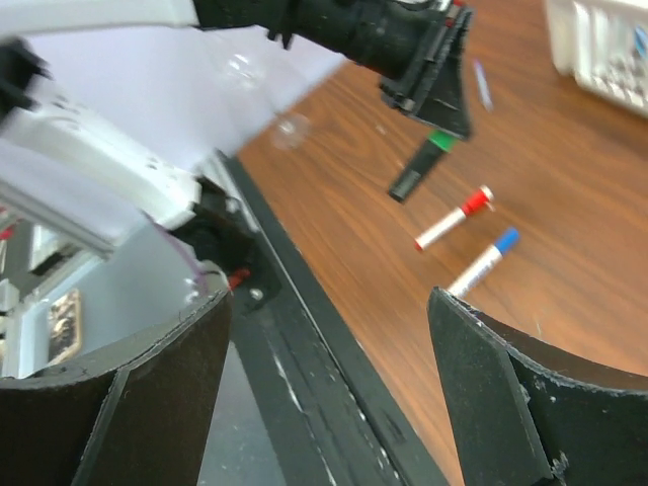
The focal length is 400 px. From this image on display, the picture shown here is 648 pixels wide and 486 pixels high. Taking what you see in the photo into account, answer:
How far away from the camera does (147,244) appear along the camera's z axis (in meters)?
0.767

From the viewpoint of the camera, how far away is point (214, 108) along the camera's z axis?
756mm

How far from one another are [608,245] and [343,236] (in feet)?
1.020

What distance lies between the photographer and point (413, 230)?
1.692 ft

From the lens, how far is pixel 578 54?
1.486 ft

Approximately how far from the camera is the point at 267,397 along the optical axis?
0.487 metres

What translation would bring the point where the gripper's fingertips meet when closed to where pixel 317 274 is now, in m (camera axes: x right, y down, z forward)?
(-0.019, 0.017, 0.403)

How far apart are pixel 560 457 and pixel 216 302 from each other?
0.330 feet

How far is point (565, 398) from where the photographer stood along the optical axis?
0.061 metres

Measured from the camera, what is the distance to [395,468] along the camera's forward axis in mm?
392

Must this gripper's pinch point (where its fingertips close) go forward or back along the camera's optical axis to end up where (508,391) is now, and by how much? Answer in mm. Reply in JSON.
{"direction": "back", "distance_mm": 68}

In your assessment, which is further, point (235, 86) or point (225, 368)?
point (235, 86)

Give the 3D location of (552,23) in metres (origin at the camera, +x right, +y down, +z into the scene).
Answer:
(0.258, -0.264, 0.460)

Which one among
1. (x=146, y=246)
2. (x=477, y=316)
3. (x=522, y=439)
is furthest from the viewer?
(x=146, y=246)

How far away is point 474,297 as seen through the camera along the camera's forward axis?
17.28 inches

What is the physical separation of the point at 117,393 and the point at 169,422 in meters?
0.027

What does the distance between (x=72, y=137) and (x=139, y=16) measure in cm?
15.3

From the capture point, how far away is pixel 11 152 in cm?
62.7

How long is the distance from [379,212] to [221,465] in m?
0.377

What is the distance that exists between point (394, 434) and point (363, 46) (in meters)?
0.372

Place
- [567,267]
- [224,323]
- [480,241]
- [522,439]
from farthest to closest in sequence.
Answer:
[480,241] → [567,267] → [224,323] → [522,439]

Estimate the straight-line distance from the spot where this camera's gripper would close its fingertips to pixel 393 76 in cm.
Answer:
28.0

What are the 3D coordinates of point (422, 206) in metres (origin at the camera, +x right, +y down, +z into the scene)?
(0.120, -0.057, 0.528)

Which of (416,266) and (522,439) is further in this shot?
(416,266)

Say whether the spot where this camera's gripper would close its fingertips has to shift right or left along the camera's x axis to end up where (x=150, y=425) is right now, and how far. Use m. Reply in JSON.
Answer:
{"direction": "left", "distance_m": 0.037}

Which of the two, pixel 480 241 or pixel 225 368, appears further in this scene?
pixel 225 368

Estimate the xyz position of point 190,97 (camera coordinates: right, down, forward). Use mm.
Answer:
(-258, -277, 723)
